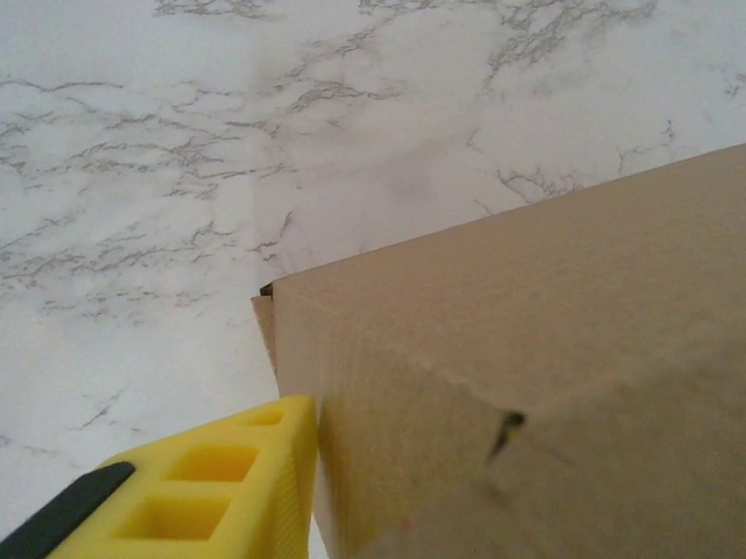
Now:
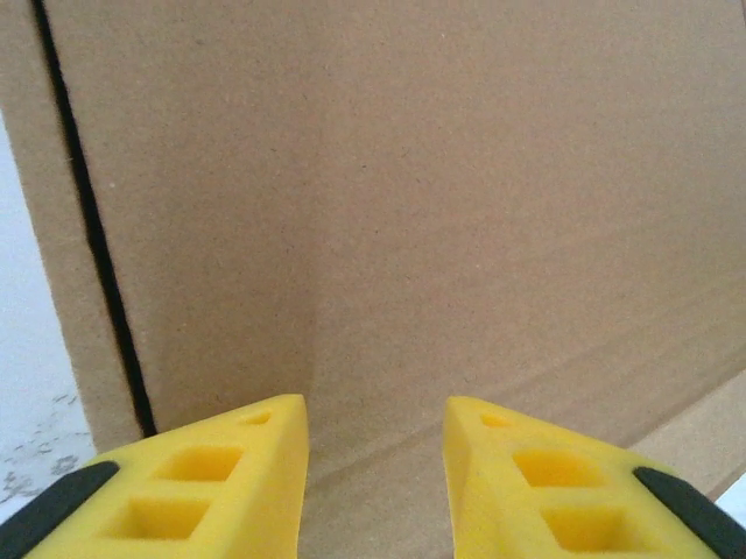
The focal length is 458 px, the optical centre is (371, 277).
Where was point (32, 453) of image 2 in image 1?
out of view
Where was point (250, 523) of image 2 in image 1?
on the gripper
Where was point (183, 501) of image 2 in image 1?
on the gripper
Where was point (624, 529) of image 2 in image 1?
on the gripper
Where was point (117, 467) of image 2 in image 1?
on the gripper
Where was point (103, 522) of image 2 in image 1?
on the gripper
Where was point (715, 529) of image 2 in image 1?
on the gripper
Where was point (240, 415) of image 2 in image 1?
on the gripper
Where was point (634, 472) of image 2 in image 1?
on the gripper
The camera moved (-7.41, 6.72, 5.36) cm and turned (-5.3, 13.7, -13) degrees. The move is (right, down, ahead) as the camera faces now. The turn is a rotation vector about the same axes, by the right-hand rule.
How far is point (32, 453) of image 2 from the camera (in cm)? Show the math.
Same point in image 1: out of view, so can't triangulate
Depth ≈ 11.4 cm
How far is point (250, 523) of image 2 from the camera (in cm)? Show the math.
Same point in image 1: it moves with the camera, so can't triangulate
Depth ≈ 5.8 cm
